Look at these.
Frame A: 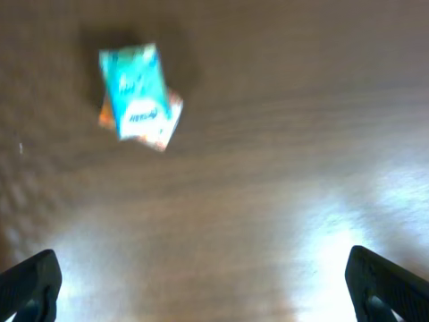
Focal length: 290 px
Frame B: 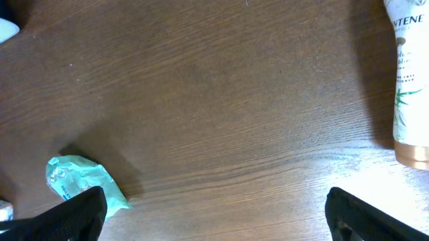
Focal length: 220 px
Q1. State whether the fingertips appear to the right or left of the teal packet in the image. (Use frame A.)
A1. right

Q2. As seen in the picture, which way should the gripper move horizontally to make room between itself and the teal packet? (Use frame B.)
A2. right

